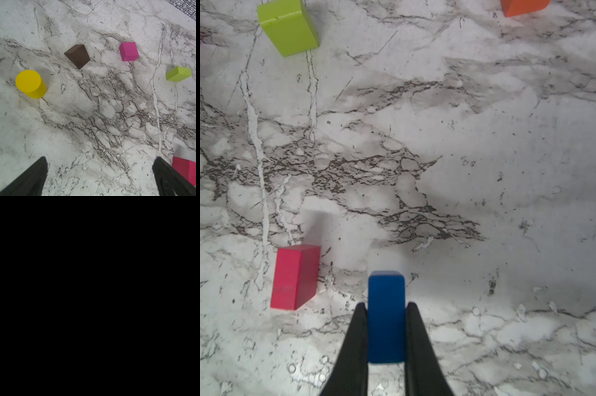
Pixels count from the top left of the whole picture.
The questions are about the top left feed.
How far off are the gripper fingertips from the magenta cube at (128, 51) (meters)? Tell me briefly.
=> From the fingertips, the distance to the magenta cube at (128, 51) comes to 0.189 meters.
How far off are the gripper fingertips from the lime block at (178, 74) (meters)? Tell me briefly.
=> From the fingertips, the distance to the lime block at (178, 74) comes to 0.210 meters.
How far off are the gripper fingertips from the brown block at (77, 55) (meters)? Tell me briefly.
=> From the fingertips, the distance to the brown block at (77, 55) comes to 0.156 meters.
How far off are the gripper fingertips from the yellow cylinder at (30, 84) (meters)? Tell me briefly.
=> From the fingertips, the distance to the yellow cylinder at (30, 84) comes to 0.124 meters.
